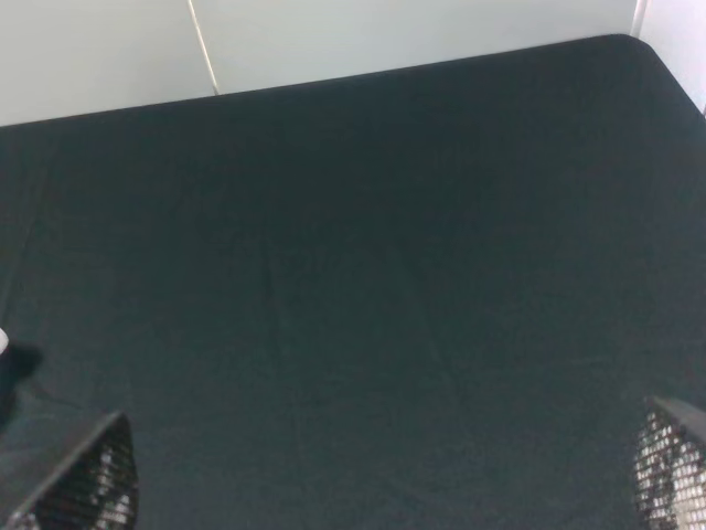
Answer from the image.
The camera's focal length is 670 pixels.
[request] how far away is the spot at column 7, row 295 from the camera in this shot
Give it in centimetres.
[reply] 49.2
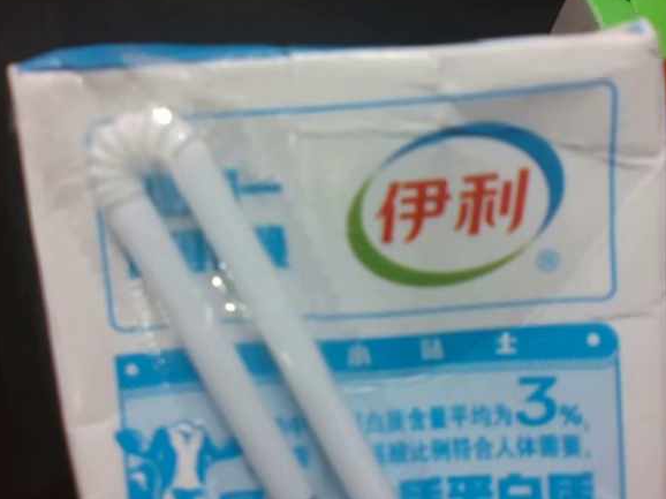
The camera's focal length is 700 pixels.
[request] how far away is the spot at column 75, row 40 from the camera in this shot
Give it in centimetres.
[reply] 42.0
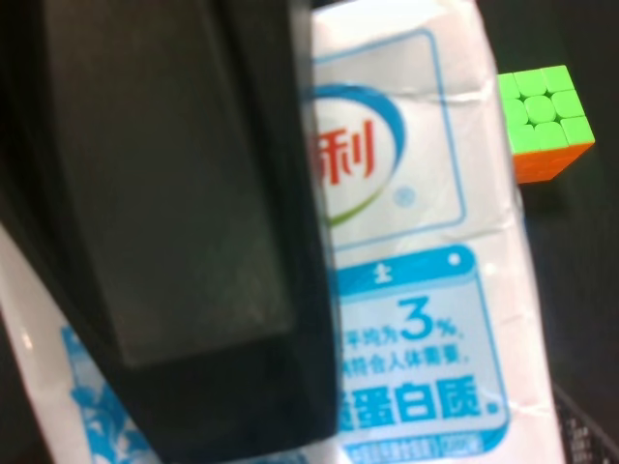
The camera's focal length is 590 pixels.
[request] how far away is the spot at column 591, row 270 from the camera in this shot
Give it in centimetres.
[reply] 42.9
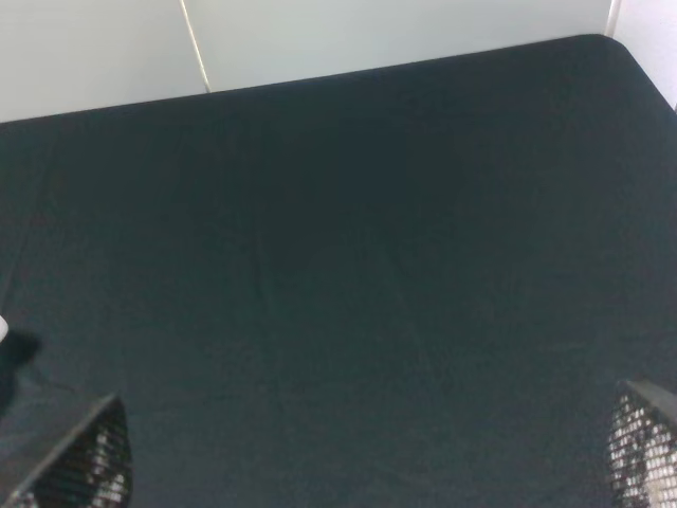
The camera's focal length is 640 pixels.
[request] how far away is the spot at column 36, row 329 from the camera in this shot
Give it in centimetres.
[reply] 46.2
